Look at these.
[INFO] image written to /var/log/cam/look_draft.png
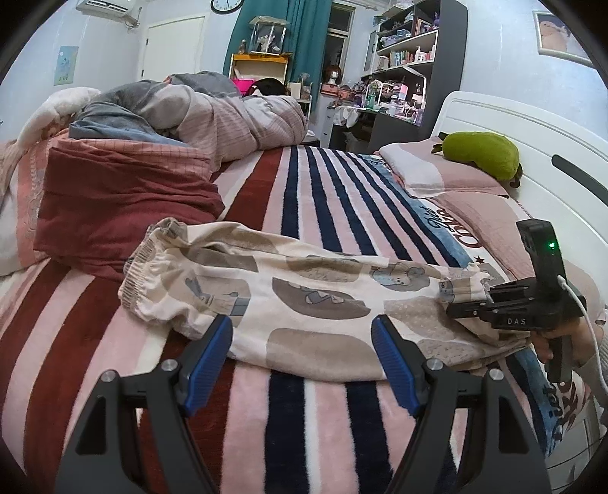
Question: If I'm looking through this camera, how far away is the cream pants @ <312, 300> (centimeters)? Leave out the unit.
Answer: 23.6

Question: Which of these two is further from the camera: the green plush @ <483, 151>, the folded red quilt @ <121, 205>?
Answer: green plush

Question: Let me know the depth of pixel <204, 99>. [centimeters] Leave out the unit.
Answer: 48.8

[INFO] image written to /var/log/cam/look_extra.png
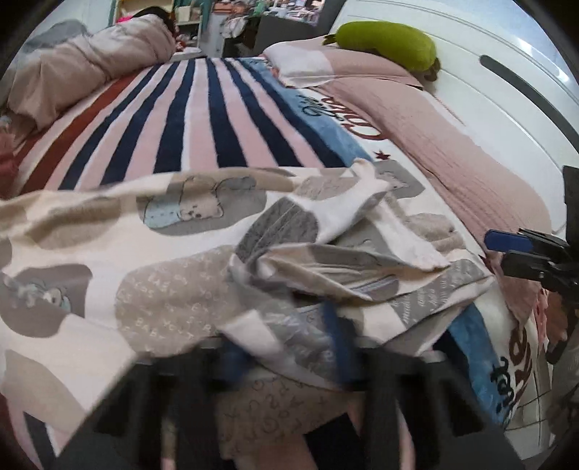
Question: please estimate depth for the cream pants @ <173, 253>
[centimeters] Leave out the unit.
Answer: 13.6

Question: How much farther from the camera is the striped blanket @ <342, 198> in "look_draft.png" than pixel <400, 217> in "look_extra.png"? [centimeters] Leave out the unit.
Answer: 42.0

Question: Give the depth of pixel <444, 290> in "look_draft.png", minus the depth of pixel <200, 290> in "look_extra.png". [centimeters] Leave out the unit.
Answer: 12.6

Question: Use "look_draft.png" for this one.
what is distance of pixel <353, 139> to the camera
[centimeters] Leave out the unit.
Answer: 195.7

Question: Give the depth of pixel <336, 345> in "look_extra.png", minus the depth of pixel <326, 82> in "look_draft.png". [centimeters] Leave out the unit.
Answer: -217.3

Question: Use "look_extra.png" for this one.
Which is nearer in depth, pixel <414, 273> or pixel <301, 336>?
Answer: pixel <301, 336>

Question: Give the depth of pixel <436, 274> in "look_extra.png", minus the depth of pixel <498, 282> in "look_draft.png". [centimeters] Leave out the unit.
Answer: -9.4

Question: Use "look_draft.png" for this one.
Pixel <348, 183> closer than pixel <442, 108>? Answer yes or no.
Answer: yes

